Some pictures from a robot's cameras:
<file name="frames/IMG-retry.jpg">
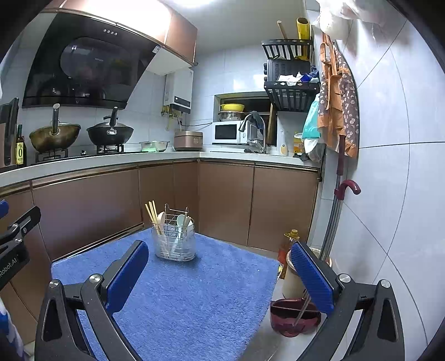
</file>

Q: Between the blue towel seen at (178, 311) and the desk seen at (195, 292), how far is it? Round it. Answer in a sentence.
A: I get 8 centimetres.
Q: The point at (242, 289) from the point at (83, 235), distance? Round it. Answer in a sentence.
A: The distance is about 67 centimetres.
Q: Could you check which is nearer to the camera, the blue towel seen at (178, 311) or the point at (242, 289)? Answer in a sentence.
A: The nearer one is the blue towel seen at (178, 311).
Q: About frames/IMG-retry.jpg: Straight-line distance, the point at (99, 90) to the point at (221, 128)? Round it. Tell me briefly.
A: Just about 127 centimetres.
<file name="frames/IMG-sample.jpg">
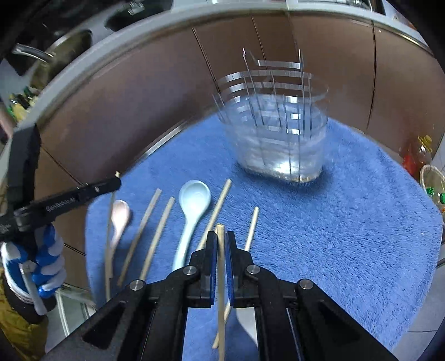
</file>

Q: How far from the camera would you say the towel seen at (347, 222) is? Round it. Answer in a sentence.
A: The depth is 17 centimetres.
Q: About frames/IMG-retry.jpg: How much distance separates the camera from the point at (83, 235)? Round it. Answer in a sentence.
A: The point at (83, 235) sits about 55 centimetres away.
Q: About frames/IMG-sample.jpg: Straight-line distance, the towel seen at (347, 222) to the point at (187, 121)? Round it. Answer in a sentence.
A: It's about 54 centimetres.
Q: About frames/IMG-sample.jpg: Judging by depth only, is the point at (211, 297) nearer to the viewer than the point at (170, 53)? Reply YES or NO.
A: YES
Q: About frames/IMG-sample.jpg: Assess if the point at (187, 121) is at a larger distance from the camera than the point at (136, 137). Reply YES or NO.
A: YES
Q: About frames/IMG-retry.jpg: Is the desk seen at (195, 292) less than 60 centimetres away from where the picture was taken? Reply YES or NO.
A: YES
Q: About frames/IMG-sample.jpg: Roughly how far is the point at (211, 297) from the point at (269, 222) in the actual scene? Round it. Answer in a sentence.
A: They're about 16 centimetres apart.
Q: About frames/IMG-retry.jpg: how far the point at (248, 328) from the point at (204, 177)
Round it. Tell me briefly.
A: Close to 116 centimetres.
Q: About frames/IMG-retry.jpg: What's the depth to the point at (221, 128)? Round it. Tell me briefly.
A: 174 centimetres.
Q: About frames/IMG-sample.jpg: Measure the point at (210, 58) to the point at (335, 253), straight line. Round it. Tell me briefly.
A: About 63 centimetres apart.
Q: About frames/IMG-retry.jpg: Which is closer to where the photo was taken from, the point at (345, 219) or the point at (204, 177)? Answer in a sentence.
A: The point at (345, 219) sits closer.
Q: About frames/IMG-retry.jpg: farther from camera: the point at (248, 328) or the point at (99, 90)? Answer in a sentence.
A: The point at (99, 90) is the farther one.
